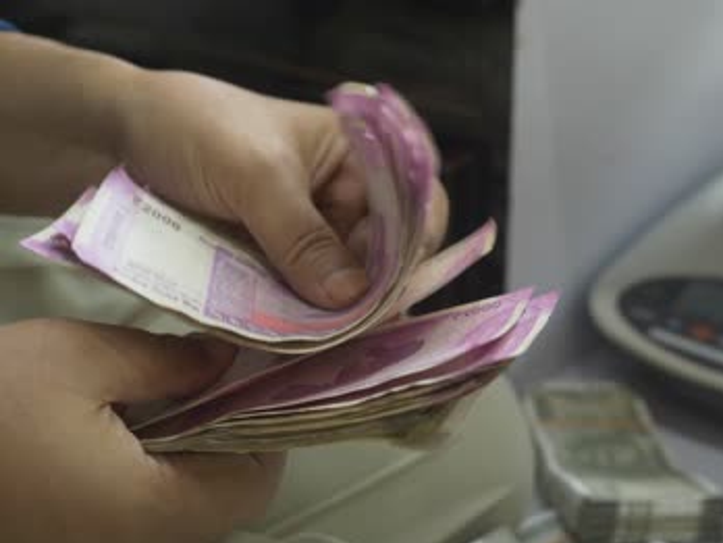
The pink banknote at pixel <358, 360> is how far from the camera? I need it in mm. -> 646 mm.
